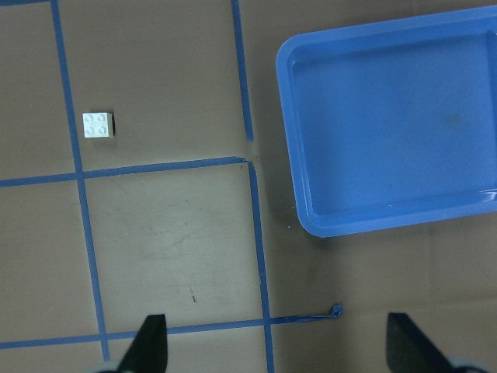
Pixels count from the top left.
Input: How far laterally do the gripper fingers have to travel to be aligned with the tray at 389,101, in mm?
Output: 176 mm to the right
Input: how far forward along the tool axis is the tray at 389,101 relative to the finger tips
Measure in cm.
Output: 35.5 cm
